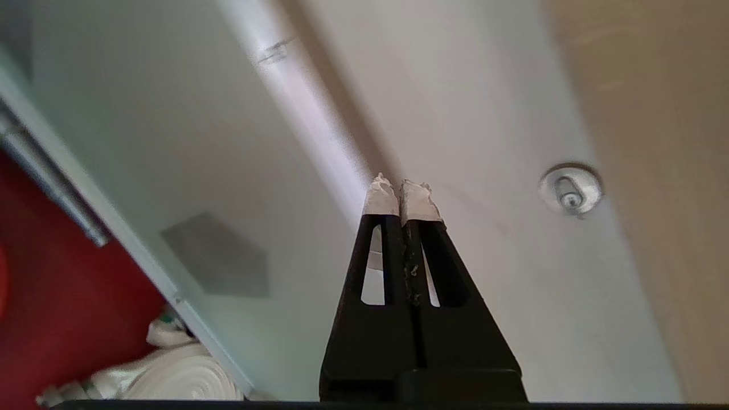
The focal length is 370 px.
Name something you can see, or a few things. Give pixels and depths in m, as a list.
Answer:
- open door [143, 170]: 0.557 m

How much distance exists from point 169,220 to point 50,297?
0.318 m

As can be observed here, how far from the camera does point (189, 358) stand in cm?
70.8

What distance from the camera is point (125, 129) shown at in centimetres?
52.9

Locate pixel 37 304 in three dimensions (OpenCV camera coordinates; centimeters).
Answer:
(-60.2, 18.4, 66.0)

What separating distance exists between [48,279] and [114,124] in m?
0.374

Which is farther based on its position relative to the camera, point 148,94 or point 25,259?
point 25,259

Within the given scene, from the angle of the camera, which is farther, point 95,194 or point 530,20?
point 95,194

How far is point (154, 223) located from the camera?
0.608 meters

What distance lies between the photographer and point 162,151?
52.6cm

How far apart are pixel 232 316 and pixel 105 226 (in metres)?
0.262

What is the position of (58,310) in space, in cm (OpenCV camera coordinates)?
(-58.4, 20.1, 68.4)

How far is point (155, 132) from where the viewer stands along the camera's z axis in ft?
1.693

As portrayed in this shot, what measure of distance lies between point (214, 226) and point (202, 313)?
0.224m

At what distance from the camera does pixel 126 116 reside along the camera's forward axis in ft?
1.697

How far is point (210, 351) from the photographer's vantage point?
0.709 meters

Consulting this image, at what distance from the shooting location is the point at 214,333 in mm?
706
